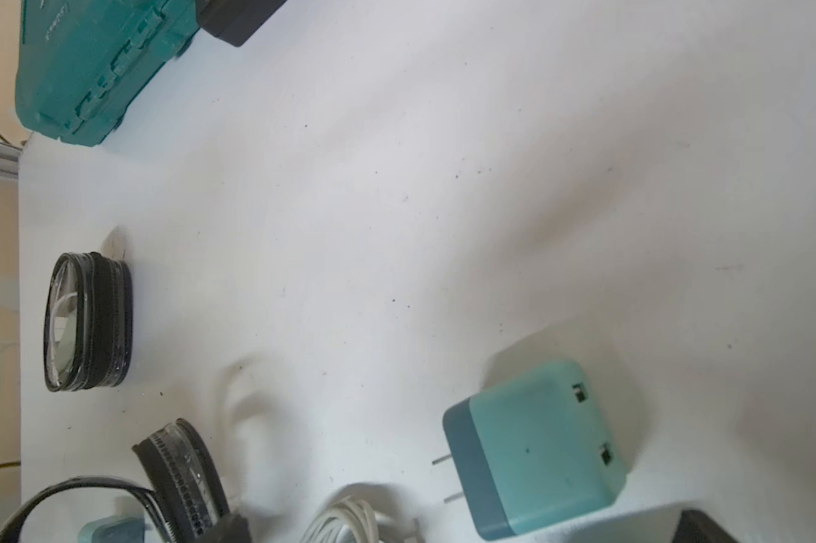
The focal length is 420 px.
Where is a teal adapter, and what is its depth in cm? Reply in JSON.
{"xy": [538, 461], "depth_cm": 12.4}
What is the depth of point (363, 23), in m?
0.219
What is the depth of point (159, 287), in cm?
32.8
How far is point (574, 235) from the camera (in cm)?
15.0
